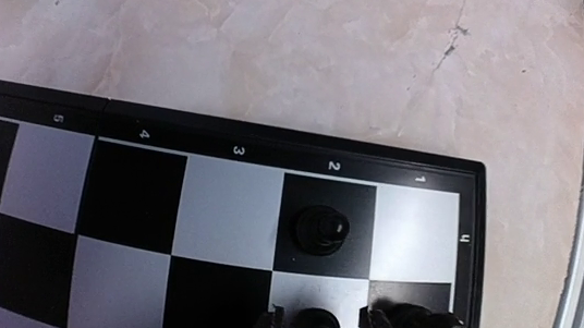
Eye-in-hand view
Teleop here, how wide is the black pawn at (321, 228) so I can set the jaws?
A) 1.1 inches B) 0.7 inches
B) 0.7 inches
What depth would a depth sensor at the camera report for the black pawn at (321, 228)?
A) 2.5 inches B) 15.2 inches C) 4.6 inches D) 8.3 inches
C) 4.6 inches
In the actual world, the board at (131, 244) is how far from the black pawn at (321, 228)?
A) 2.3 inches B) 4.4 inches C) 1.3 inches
A) 2.3 inches
